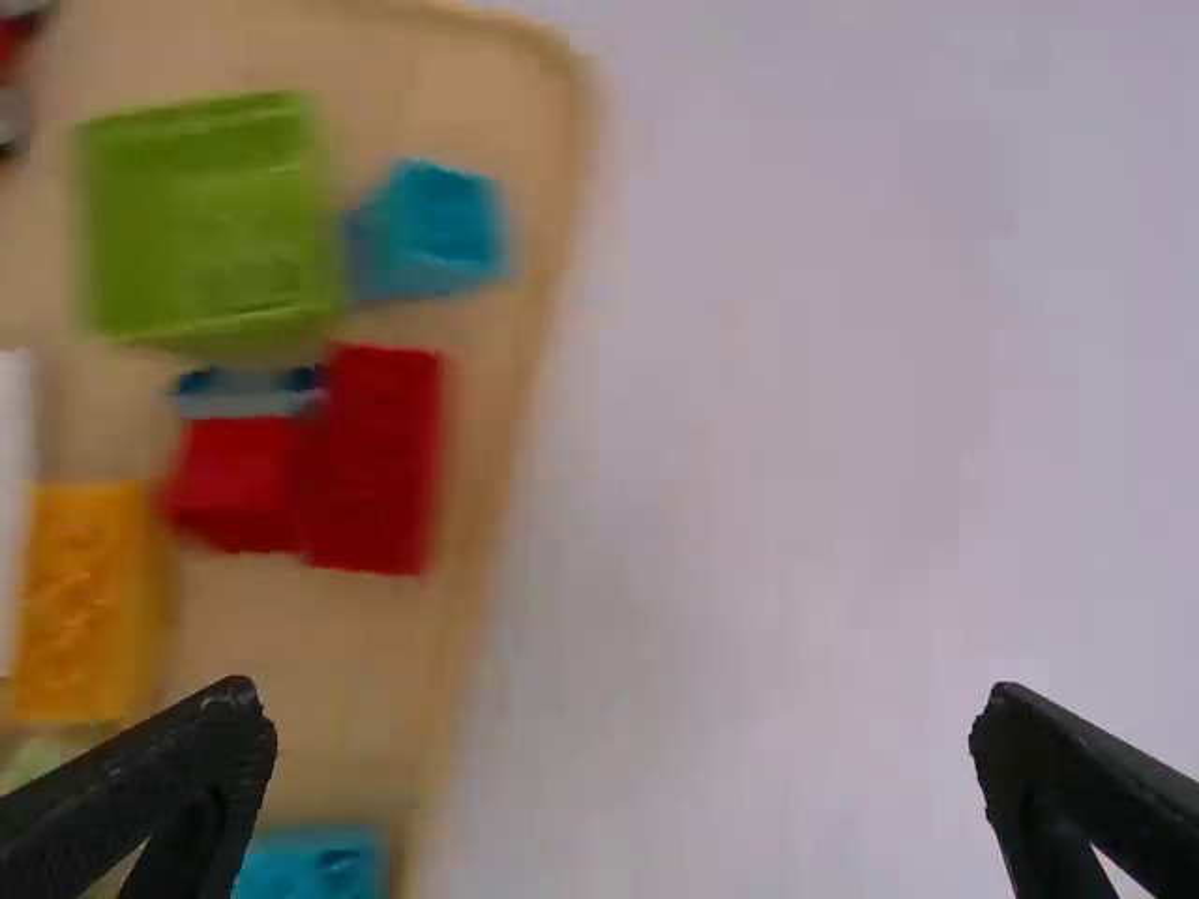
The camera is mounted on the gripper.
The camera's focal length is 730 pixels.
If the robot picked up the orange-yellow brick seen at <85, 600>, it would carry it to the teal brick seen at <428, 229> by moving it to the right in the frame.
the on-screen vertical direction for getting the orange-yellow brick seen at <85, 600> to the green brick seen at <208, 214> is up
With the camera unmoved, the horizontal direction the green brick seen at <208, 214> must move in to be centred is right.
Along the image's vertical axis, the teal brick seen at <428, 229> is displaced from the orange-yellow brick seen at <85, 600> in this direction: up.
